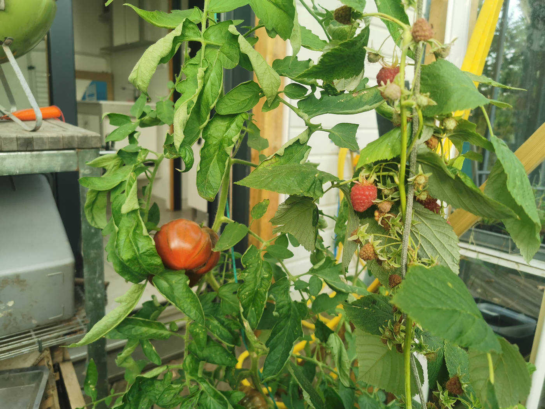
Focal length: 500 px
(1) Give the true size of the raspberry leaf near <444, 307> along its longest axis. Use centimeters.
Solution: 9.7
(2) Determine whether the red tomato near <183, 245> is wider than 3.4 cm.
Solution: yes
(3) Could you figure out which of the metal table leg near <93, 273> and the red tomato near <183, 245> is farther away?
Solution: metal table leg
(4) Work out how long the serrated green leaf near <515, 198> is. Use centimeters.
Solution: 11.6
